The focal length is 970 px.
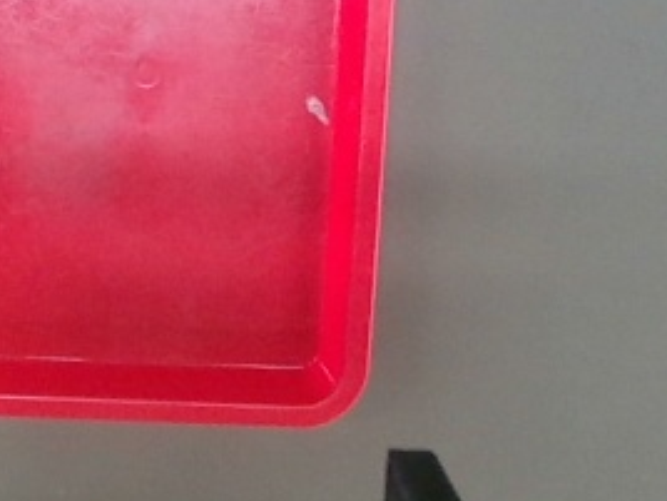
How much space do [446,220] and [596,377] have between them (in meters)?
0.134

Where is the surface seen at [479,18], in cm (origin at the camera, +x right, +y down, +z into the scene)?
(8.2, -13.2, 55.7)

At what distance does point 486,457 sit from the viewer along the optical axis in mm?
626

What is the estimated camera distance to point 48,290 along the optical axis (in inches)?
21.90

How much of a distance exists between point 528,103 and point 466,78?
0.129ft

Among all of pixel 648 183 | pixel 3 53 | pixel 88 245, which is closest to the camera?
pixel 3 53

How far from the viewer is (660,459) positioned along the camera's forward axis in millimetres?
643

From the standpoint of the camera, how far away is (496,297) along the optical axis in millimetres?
601

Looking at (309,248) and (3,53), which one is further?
(309,248)

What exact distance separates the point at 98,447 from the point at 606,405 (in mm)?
307

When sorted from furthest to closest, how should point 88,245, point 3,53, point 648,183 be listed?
point 648,183, point 88,245, point 3,53

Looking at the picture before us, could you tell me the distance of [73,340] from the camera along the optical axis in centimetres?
56.6

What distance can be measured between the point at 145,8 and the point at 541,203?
25.7cm

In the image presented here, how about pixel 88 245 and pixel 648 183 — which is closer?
pixel 88 245

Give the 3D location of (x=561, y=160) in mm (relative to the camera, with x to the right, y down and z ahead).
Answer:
(130, -54, 586)

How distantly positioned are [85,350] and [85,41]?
0.183 m

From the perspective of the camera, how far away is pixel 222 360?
1.911 feet

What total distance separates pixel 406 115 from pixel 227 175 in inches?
4.28

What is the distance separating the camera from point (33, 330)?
0.561m

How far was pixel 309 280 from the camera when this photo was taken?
1.898 ft

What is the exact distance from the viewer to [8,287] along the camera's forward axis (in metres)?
0.552

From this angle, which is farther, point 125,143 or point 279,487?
point 279,487

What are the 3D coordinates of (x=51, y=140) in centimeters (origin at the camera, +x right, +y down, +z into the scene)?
(-16.1, -6.2, 53.4)
